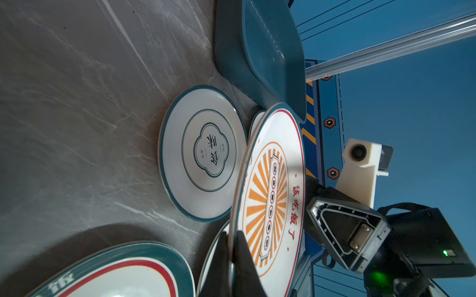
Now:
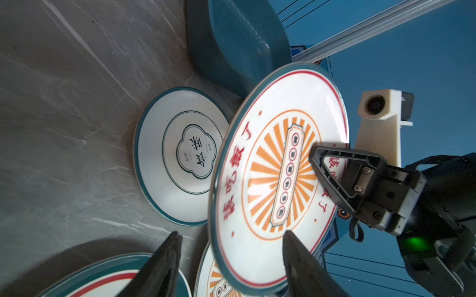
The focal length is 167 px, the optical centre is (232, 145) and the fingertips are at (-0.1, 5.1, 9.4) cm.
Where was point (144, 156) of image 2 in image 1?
[167, 147]
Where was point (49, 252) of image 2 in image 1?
[74, 230]
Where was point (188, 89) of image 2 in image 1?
[210, 88]
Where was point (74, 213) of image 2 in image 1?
[99, 195]
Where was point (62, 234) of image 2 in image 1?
[86, 214]
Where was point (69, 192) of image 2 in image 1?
[96, 174]
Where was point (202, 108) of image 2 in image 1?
[220, 108]
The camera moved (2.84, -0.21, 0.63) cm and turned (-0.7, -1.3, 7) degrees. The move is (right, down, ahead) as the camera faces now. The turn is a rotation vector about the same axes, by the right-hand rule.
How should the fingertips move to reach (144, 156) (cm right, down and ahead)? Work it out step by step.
In image 1: (167, 147)
Lens distortion: small
Without the rotation = (167, 147) rotated by (0.7, 1.3, -7) degrees = (172, 153)
Shift in x = 172 - 144 = 28 px
Pixels from centre = 172 - 232 = -60 px
Depth = (focal length * move right - pixels from centre * move ahead) / shift = (167 * 2.84 - (-60) * 0.63) / 28 = (474.28 - (-37.8)) / 28 = 512.08 / 28 = 18.3 cm
Right of the camera ≈ -9.5 cm
Down from the camera ≈ 1.0 cm
From the fingertips = (right, down, depth) - fingertips = (-9.5, 1.0, 18.3) - (-0.1, 5.1, 9.4) = (-9.4, -4.1, 8.9) cm
Between the fingers? no
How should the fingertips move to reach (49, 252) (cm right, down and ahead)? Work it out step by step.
In image 1: (74, 230)
Lens distortion: small
Without the rotation = (74, 230) rotated by (0.7, 1.3, -7) degrees = (93, 244)
Shift in x = 93 - 49 = 44 px
Pixels from centre = 93 - 232 = -139 px
Depth = (focal length * move right - pixels from centre * move ahead) / shift = (167 * 2.84 - (-139) * 0.63) / 44 = (474.28 - (-87.57)) / 44 = 561.85 / 44 = 12.8 cm
Right of the camera ≈ -14.0 cm
Down from the camera ≈ 7.7 cm
From the fingertips = (right, down, depth) - fingertips = (-14.0, 7.7, 12.8) - (-0.1, 5.1, 9.4) = (-13.9, 2.6, 3.4) cm
Between the fingers? no
